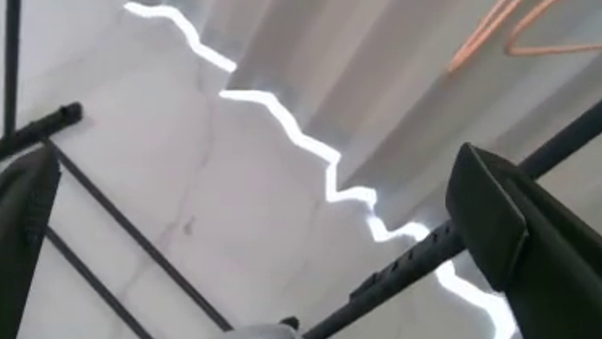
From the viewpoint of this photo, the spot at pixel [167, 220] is 117 centimetres away.
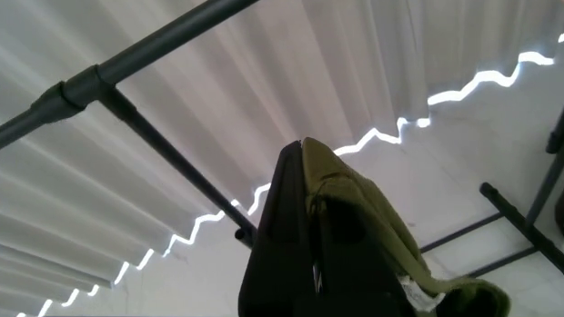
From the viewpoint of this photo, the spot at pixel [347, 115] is 135 centimetres away.
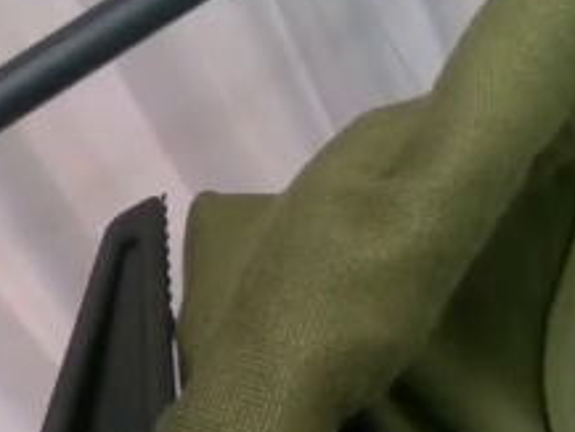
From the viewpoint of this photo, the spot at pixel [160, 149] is 111 centimetres away.
